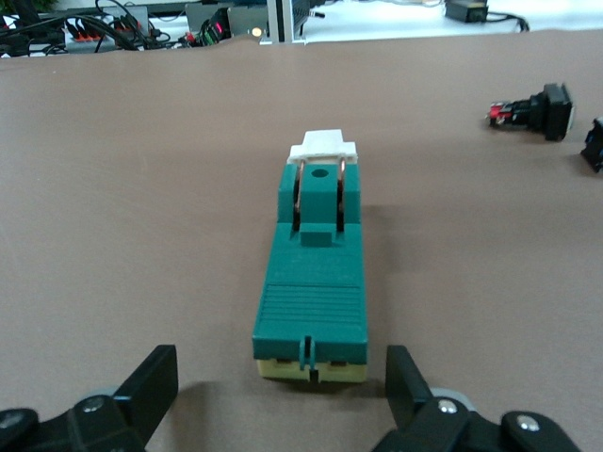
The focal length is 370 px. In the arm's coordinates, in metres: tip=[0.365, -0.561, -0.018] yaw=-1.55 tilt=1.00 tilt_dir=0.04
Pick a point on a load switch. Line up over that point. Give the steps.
Load switch: pixel (317, 273)
Where the gripper would land: (281, 368)
Offset right in the image ≈ 0.017 m
Offset up in the image ≈ 0.022 m
Image right, in the arm's axes = (cos(yaw), sin(yaw)) = (cos(-1.55), sin(-1.55)) = (0.021, -1.000)
Image up, in the arm's axes = (-sin(yaw), cos(yaw)) = (1.000, 0.021)
Move = offset right * image right + offset up * image up = 0.017 * (0.021, -1.000) + 0.022 * (1.000, 0.021) = (0.022, -0.017) m
New position = tip + move = (0.365, -0.561) + (0.022, -0.017) = (0.387, -0.578) m
Length of the move = sqrt(0.022^2 + (-0.017)^2) = 0.028 m
Lined up already (within 0.02 m)? 0.028 >= 0.02, so no
